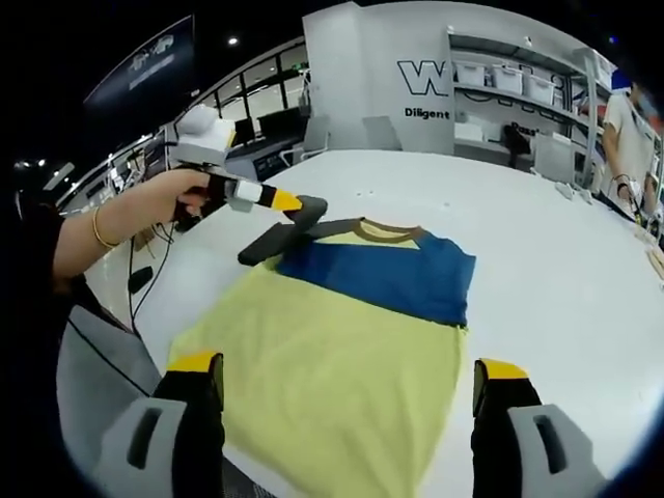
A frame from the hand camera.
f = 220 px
Who's farther from the camera here, the spot at column 245, row 108 or the spot at column 375, row 113?
1) the spot at column 245, row 108
2) the spot at column 375, row 113
1)
How far away does the dark sleeve seen at column 275, row 241 sit from the point where this was shot?
1) 0.2 meters
2) 0.4 meters
3) 0.1 meters
2)
Which object has the greater depth, the spot at column 204, row 245 or the spot at column 271, row 269?
1) the spot at column 204, row 245
2) the spot at column 271, row 269
1)
